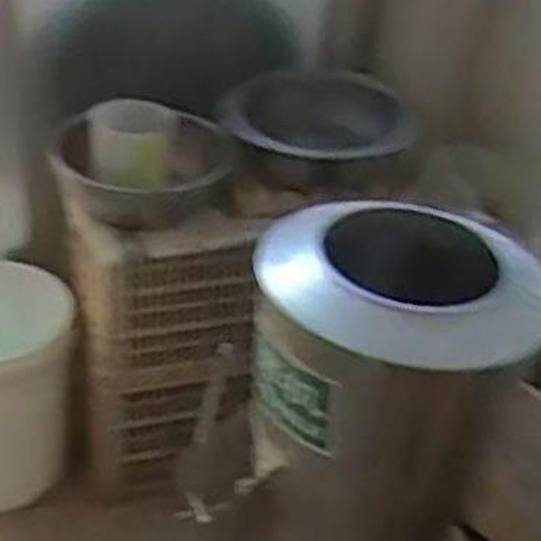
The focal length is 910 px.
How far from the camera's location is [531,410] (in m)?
1.36

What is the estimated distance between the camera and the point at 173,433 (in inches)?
66.61

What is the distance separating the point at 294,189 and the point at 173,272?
25.1cm

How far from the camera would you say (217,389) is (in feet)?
4.89

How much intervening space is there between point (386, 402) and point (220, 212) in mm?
538

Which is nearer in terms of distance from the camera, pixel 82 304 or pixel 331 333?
pixel 331 333

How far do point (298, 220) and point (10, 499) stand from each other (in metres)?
0.83

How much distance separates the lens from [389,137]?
1557 millimetres

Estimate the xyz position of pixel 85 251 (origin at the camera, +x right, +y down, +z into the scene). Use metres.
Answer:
(-0.309, -0.032, 1.512)

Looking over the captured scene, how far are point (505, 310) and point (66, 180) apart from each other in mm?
725

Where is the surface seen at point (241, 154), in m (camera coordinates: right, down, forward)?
(-0.049, -0.192, 1.509)

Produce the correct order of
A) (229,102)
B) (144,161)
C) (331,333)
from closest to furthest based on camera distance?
(331,333)
(144,161)
(229,102)

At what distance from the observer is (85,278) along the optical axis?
153.3cm

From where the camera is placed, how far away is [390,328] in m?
1.10

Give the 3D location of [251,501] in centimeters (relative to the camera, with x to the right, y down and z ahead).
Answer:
(-2.6, 30.5, 121.4)

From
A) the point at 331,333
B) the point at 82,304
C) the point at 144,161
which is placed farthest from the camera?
the point at 82,304

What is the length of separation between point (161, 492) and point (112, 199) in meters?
0.59

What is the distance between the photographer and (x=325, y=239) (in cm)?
119.9

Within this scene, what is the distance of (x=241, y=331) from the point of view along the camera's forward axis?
1.61 meters

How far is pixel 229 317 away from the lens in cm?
157.8

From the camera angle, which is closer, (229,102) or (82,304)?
(82,304)

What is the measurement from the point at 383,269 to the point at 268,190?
0.38m

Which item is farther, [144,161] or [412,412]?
[144,161]
